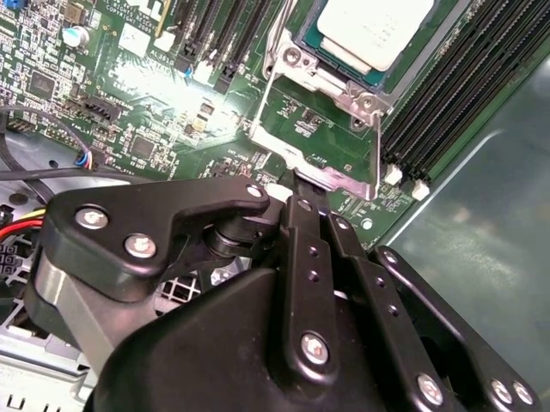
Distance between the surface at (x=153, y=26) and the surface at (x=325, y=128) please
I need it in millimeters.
About 102 millimeters.
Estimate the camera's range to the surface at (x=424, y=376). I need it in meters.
Depth: 0.067 meters.
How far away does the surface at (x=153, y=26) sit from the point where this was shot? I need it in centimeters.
16.5 centimeters.
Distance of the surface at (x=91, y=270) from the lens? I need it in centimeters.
Maybe 6.6 centimeters.
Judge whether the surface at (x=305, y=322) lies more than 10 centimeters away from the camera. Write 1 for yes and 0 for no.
0
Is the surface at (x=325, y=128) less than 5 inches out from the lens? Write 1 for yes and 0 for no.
0
